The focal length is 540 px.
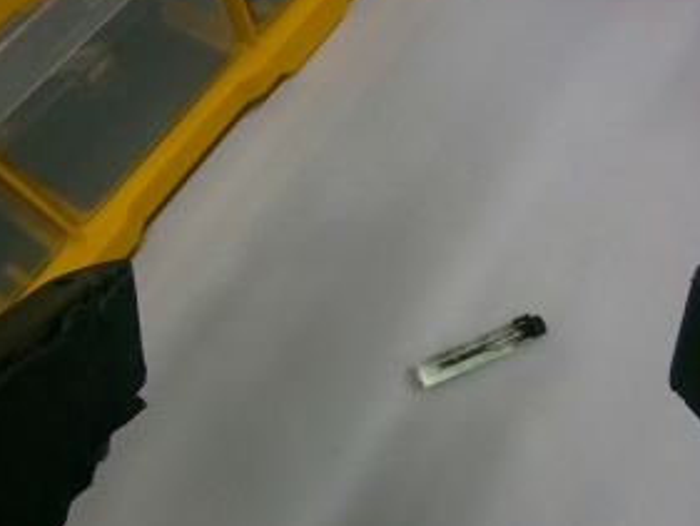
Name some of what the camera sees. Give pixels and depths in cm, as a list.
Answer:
- black cap (531,327): 20.5 cm

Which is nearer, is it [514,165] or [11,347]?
[11,347]

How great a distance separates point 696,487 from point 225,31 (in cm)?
26.0

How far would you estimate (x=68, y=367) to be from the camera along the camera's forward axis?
0.232 feet

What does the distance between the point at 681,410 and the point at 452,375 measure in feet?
0.270

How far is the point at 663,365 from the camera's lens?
0.655 ft

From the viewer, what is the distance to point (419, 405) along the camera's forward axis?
0.204 metres

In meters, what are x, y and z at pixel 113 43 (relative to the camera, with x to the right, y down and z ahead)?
(-0.088, -0.082, 0.201)

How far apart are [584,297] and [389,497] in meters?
0.108

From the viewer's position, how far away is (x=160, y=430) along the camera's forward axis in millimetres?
212

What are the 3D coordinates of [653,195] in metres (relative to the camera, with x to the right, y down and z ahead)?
(0.131, -0.029, 0.230)

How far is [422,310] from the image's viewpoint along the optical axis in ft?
0.722

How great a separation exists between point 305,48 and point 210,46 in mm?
56

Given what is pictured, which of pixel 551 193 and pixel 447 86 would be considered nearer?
pixel 551 193

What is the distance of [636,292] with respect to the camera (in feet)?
0.697

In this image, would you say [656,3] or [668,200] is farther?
[656,3]

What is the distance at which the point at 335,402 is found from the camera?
8.21 inches

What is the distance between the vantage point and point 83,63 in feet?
0.638
